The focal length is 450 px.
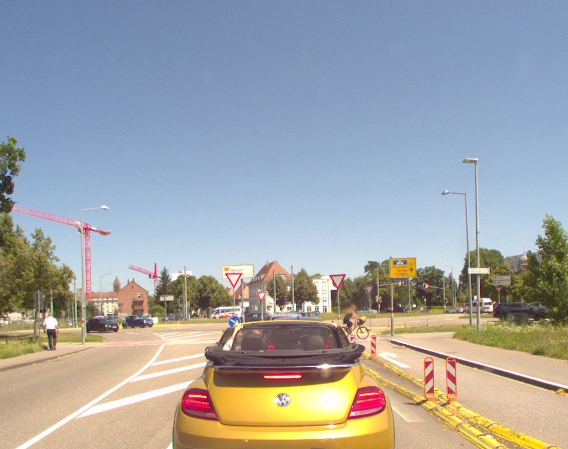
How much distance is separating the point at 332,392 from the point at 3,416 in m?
6.34

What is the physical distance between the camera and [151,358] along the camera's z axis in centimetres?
1602

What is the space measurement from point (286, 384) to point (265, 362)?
13.1 inches

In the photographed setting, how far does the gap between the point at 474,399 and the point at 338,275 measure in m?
14.3

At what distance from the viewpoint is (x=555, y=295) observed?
75.6 ft

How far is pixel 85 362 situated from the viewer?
15875 mm

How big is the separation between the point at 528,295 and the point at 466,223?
1029cm

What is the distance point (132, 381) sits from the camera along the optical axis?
10.2m

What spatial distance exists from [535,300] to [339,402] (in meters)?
24.3

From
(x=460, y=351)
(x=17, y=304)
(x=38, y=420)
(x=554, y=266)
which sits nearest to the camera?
(x=38, y=420)

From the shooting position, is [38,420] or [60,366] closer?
[38,420]

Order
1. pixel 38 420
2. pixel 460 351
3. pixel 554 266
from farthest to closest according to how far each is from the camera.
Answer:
pixel 554 266 > pixel 460 351 > pixel 38 420

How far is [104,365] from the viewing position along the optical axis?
14334 millimetres

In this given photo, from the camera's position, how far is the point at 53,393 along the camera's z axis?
9.13m

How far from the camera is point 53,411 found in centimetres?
713

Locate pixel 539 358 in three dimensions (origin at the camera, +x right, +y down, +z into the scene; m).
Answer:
(6.77, 3.51, 11.55)

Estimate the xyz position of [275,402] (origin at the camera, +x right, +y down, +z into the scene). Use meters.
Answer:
(-0.07, 1.34, 3.30)

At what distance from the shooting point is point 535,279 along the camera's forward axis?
23743mm

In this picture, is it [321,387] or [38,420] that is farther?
[38,420]

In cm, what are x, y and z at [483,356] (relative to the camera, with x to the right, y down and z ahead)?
(578, 377, 1267)

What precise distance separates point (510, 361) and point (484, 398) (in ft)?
15.5

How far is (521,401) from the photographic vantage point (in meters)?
7.01

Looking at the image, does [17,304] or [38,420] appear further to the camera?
[17,304]
